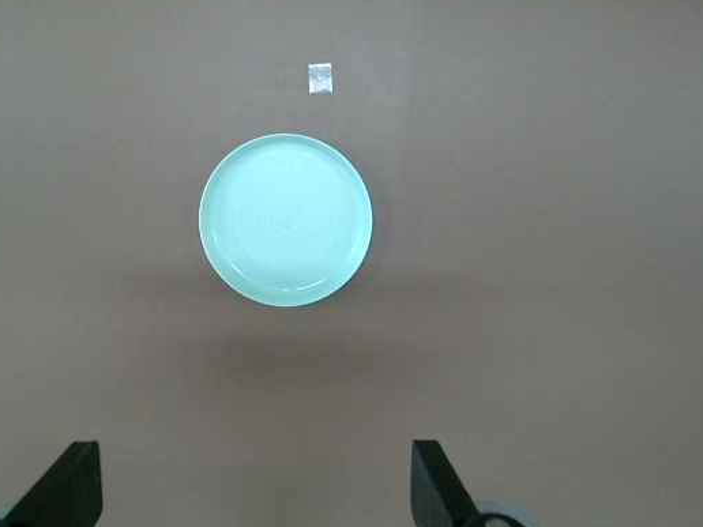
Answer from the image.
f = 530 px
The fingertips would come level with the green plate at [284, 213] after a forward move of 412 millimetres.
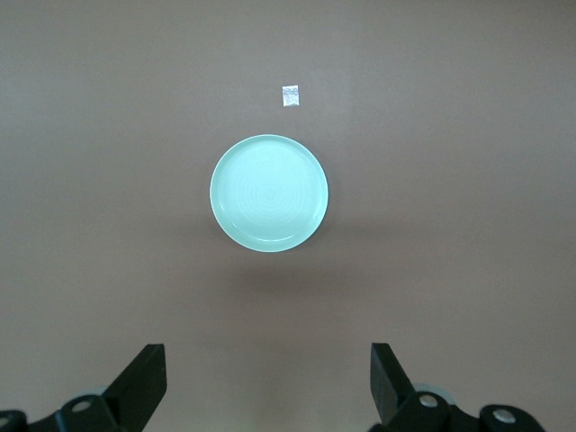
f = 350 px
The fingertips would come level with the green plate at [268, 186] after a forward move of 396 millimetres.
